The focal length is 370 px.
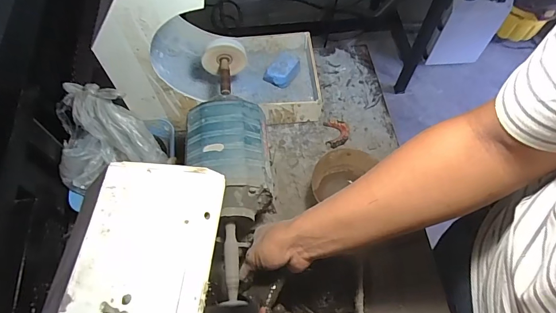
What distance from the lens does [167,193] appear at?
341 millimetres

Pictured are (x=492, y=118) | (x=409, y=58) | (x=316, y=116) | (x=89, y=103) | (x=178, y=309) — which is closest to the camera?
(x=178, y=309)

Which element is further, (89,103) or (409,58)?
(409,58)

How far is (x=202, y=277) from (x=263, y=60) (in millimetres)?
612

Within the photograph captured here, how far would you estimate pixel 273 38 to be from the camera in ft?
2.583

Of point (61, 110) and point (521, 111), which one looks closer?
point (521, 111)

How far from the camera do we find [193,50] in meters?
0.798

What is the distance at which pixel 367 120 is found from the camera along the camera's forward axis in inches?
29.97

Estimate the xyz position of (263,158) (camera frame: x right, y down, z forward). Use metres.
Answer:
(-0.022, 0.003, 0.545)

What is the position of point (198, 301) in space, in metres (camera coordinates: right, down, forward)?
(-0.066, 0.120, 0.310)

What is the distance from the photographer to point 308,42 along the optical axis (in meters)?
0.793

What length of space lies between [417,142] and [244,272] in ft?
0.918

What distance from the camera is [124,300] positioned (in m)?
0.297

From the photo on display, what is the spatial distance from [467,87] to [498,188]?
1.430 meters

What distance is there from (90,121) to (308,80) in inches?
17.12

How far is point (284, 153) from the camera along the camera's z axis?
72.8 cm

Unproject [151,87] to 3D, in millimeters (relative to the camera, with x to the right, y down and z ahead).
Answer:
(-215, -118, 621)

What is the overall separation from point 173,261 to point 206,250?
3.0 cm

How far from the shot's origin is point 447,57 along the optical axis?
5.468 ft

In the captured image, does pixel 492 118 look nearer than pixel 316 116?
Yes

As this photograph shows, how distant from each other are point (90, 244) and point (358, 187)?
0.955 feet

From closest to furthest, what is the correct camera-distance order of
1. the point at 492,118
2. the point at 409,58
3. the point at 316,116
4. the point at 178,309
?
1. the point at 178,309
2. the point at 492,118
3. the point at 316,116
4. the point at 409,58

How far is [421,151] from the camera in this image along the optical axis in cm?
41.8
